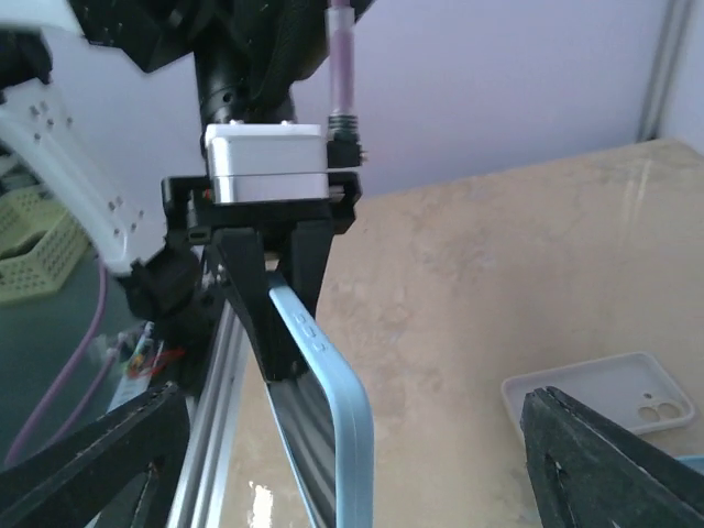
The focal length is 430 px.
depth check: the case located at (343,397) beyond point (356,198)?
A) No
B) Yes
A) No

